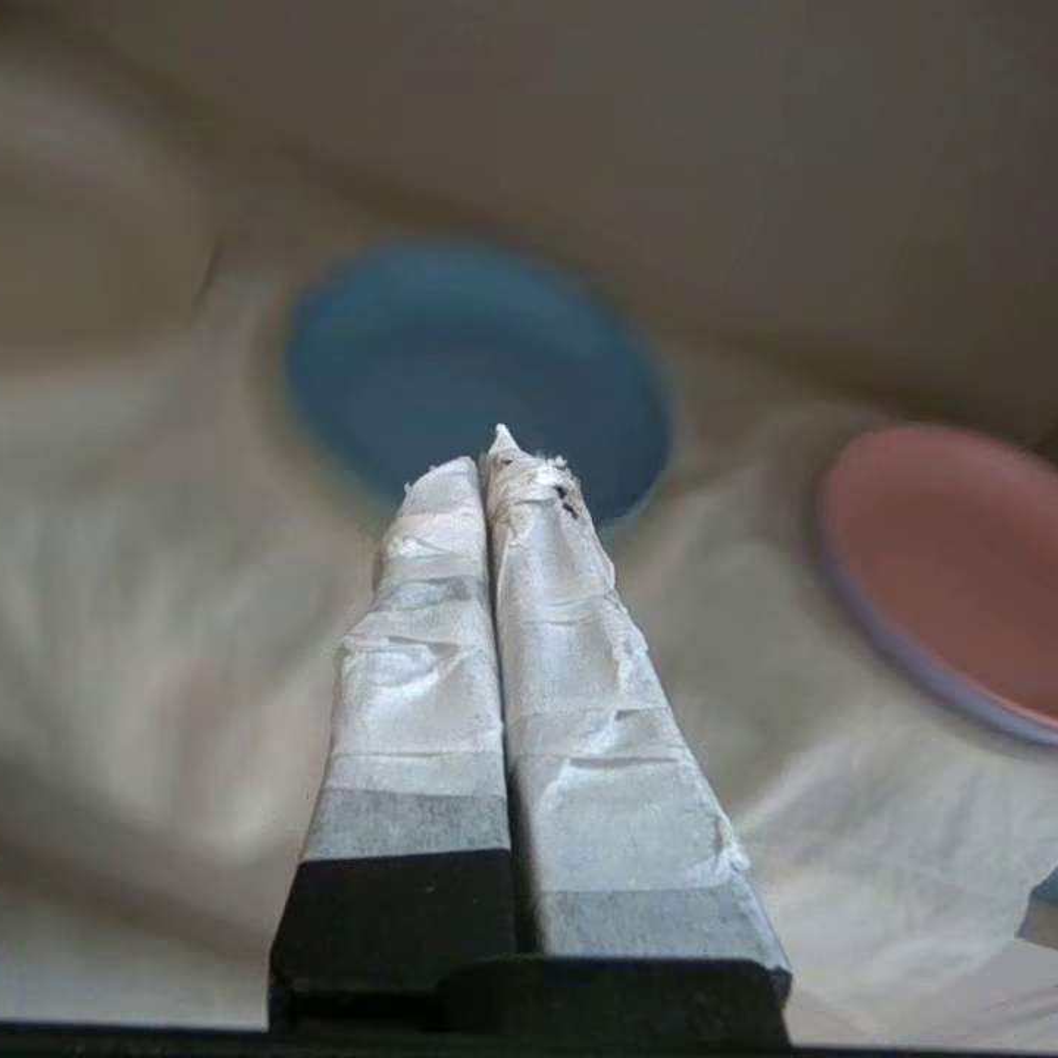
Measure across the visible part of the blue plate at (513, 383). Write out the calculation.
Real span: about 19.0 cm
Edge pixels: (286, 355), (665, 402)
Span in pixels = sqrt((665 - 286)^2 + (402 - 355)^2) = 382 px
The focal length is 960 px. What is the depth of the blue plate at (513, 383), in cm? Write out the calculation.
Depth = focal length * real span / span in pixels = 960 * 19.0 / 382 = 47.7 cm
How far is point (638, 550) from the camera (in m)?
0.441
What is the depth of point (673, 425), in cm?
46.2
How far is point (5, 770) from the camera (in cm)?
52.8
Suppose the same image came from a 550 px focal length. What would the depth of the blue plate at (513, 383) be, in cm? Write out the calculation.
Depth = focal length * real span / span in pixels = 550 * 19.0 / 382 = 27.4 cm
